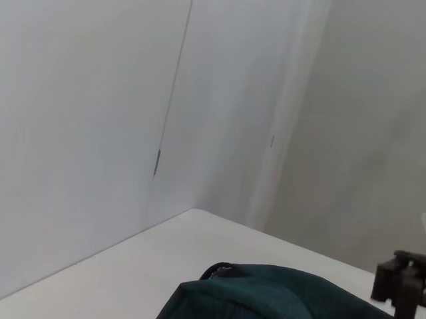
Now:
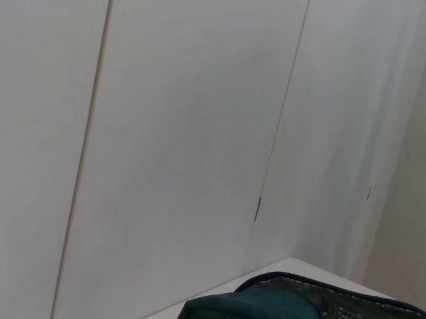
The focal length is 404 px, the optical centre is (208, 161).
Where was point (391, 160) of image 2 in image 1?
[293, 109]
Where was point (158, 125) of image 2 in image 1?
[22, 71]
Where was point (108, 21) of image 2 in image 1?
out of view
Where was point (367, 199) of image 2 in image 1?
[270, 147]
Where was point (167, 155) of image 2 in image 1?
[39, 106]
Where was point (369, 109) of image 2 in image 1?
[272, 58]
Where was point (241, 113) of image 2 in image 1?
[133, 59]
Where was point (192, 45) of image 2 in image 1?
out of view
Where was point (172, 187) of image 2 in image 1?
[49, 144]
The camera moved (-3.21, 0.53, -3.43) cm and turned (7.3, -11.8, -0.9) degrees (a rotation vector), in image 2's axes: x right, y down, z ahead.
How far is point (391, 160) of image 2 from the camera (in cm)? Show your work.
Same point in image 1: (293, 109)
Lens distortion: small
Without the rotation = (293, 109) rotated by (-7.3, 11.8, 0.9) degrees = (385, 161)
Shift in x = 385 - 391 = -6 px, too small to triangulate
Estimated depth ≈ 152.6 cm
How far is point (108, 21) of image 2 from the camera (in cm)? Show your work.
Same point in image 1: out of view, so can't triangulate
Estimated depth ≈ 35.3 cm
